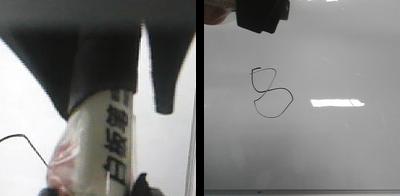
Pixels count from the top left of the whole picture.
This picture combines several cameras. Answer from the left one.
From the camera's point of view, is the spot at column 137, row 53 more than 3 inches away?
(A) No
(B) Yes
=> (B)
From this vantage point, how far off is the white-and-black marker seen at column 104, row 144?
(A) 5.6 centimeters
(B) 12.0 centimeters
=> (B)
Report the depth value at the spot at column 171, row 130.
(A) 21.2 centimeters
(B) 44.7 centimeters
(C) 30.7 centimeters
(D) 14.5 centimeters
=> (B)
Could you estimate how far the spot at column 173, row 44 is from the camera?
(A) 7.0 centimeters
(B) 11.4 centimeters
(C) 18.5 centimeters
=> (B)
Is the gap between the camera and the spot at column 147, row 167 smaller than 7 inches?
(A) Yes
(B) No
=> (B)
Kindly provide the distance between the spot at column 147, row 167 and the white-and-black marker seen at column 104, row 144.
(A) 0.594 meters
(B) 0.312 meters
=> (B)
